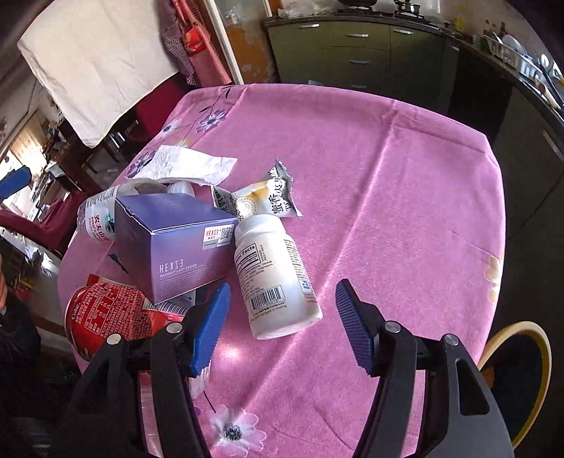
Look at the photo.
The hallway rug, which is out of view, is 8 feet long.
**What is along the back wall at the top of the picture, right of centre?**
Dark green kitchen cabinets

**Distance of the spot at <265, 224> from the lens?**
0.152 metres.

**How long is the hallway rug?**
The hallway rug is 8 feet long.

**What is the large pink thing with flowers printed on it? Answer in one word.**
Tablecloth

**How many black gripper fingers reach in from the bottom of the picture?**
Two

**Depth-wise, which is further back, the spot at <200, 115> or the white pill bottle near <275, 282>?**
The spot at <200, 115>.

